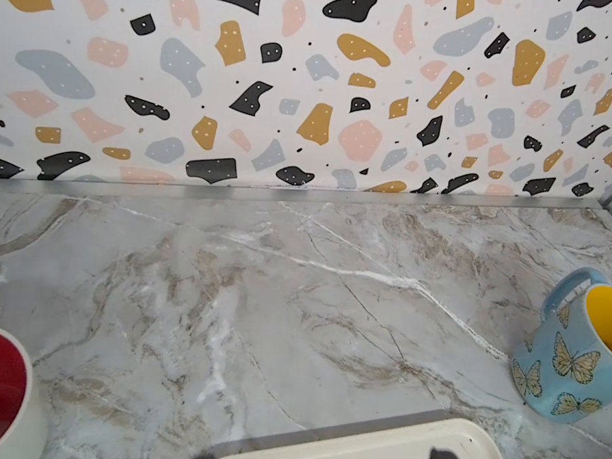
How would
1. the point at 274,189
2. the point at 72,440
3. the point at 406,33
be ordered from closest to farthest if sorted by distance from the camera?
the point at 72,440, the point at 406,33, the point at 274,189

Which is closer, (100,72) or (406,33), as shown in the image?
(100,72)

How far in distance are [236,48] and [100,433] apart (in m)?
0.317

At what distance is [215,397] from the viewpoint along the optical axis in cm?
38.2

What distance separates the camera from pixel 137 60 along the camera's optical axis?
1.363 feet

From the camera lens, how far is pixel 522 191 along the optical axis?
70.0 cm

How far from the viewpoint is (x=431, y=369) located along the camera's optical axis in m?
0.452

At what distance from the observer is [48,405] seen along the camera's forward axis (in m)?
0.347

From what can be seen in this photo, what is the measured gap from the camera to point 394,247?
538 mm

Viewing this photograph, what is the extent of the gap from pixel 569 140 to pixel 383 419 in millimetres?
477

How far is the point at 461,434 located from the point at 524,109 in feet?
1.250

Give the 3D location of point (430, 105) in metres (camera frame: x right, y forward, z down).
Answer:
(0.148, 0.533, -0.138)

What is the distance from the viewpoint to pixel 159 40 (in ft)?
1.330

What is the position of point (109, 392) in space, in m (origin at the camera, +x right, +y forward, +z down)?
(-0.148, 0.363, 0.116)

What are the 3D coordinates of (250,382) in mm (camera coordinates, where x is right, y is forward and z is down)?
(-46, 397, 121)

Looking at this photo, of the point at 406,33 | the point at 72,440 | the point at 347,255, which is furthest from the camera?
the point at 347,255

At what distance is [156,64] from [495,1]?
0.338 m

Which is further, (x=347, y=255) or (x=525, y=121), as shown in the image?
(x=525, y=121)

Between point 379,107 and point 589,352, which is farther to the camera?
point 379,107

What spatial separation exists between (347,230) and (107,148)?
0.877 feet

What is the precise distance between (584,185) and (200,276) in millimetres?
635

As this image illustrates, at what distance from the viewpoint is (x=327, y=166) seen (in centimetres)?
57.1

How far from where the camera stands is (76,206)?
1.490 feet
